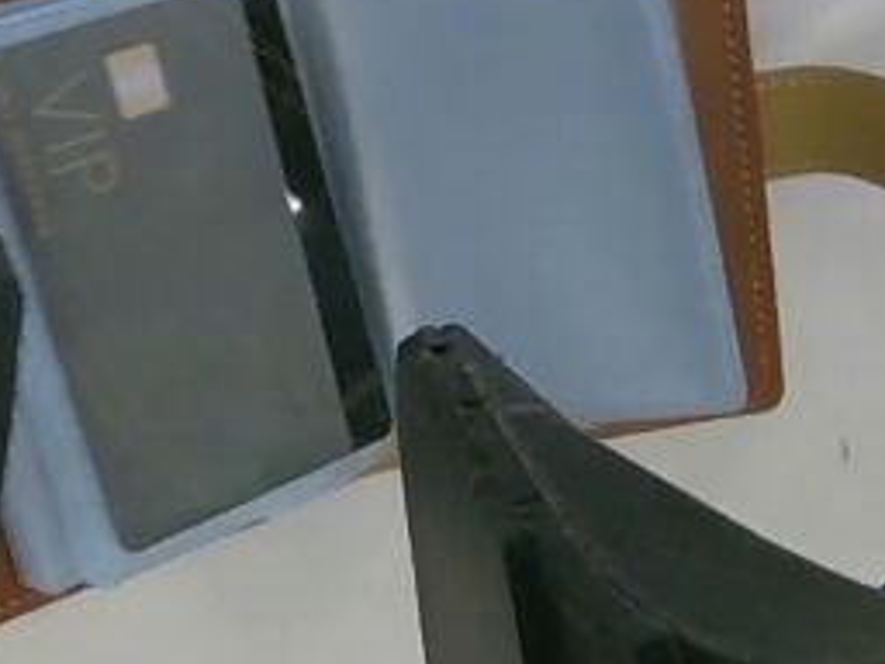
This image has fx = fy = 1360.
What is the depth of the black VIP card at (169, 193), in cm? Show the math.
Actual size: about 8.4 cm
Endpoints: (116, 16), (261, 493)
Apparent size = sqrt((261 - 116)^2 + (493 - 16)^2) = 499 px
Depth = focal length * actual size / apparent size = 1360 * 8.4 / 499 = 22.9 cm
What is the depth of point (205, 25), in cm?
22.3
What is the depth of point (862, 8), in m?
0.294
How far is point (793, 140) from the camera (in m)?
0.242
